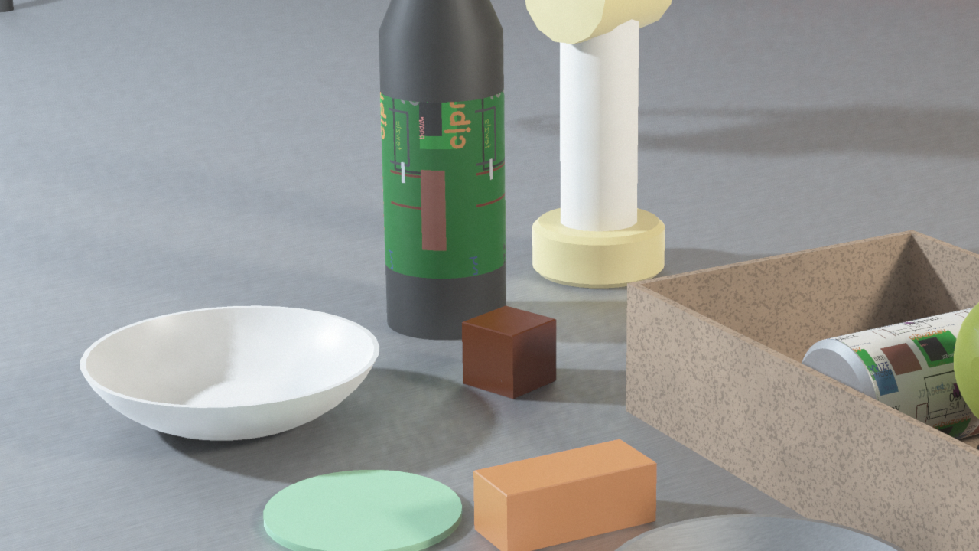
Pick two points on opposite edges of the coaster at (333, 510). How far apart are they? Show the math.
Actual size ~ 9.8 cm
Endpoints: (264, 510), (461, 510)
Size in the image = 461 - 264 = 197 px
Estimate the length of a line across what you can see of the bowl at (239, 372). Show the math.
Actual size ~ 15.3 cm
Endpoints: (88, 381), (373, 365)
Size in the image = sqrt((373 - 88)**2 + (381 - 365)**2) = 285 px
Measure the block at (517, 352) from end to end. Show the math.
Actual size ~ 5.4 cm
Endpoints: (462, 352), (556, 352)
Size in the image = 556 - 462 = 94 px
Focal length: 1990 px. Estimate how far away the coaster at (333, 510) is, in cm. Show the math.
Depth = focal length * actual size / size in the image = 1990 * 9.8 / 197 = 99.0 cm
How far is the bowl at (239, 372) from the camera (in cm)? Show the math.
Depth = focal length * actual size / size in the image = 1990 * 15.3 / 285 = 106.8 cm
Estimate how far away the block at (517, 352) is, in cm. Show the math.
Depth = focal length * actual size / size in the image = 1990 * 5.4 / 94 = 114.3 cm
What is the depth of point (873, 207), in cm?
150.6
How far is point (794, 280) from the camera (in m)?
1.144
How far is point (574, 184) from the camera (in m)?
1.328
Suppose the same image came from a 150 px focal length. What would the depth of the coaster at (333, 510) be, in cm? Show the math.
Depth = focal length * actual size / size in the image = 150 * 9.8 / 197 = 7.5 cm
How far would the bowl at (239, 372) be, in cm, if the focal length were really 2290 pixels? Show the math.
Depth = focal length * actual size / size in the image = 2290 * 15.3 / 285 = 122.9 cm
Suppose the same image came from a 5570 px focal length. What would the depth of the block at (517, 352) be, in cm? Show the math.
Depth = focal length * actual size / size in the image = 5570 * 5.4 / 94 = 320.0 cm
